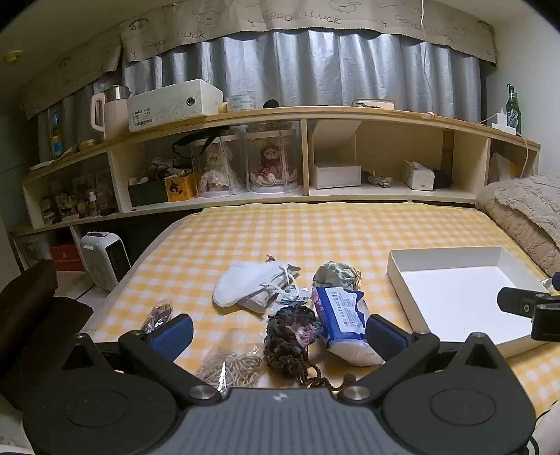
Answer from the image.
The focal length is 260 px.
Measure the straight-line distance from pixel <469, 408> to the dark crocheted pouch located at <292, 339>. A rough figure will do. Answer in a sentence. The dark crocheted pouch located at <292, 339> lies at a distance from pixel <469, 408> of about 281 mm.
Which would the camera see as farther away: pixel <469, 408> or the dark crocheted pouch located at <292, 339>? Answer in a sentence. Looking at pixel <469, 408> and the dark crocheted pouch located at <292, 339>, the one further back is the dark crocheted pouch located at <292, 339>.
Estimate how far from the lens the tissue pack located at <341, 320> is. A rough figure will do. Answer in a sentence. The distance from the camera to the tissue pack located at <341, 320> comes out to 321 mm.
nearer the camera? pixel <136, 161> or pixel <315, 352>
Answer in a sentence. Between pixel <136, 161> and pixel <315, 352>, the one more in the foreground is pixel <315, 352>.
